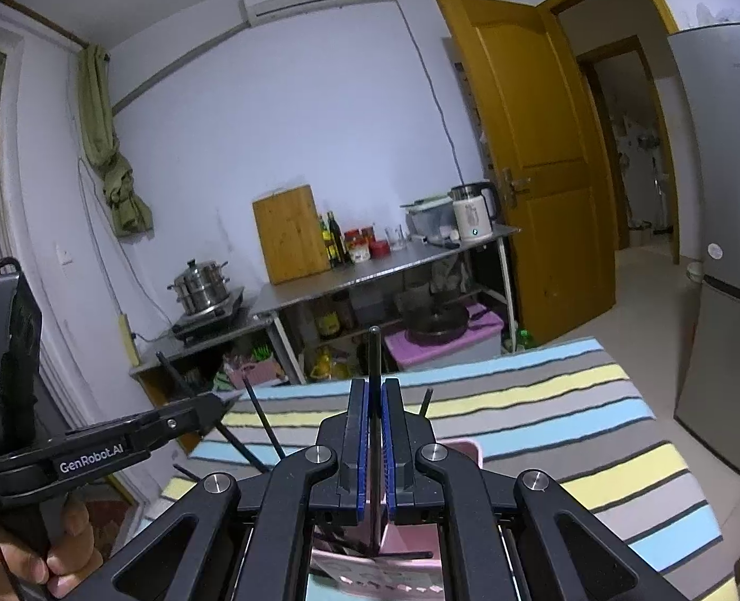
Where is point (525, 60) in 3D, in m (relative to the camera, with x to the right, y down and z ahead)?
(0.785, -1.229, 1.177)

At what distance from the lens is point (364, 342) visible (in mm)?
1691

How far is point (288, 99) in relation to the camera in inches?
55.17

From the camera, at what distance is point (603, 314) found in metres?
1.696

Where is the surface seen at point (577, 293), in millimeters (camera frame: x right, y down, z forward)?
(1192, -47, 1600)

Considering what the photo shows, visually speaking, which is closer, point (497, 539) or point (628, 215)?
point (497, 539)

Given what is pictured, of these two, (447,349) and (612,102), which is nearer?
(447,349)

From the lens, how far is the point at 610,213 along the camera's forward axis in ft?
4.967

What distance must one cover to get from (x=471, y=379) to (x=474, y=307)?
1.095 m

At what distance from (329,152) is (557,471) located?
1.600 metres

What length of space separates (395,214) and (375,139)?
410 millimetres

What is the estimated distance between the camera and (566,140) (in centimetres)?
133.9

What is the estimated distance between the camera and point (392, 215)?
5.391 feet

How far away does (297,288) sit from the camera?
4.537 feet

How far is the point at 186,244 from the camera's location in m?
1.493

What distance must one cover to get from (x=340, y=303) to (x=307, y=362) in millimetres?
330

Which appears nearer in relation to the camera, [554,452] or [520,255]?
[554,452]

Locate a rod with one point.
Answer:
(373, 360)
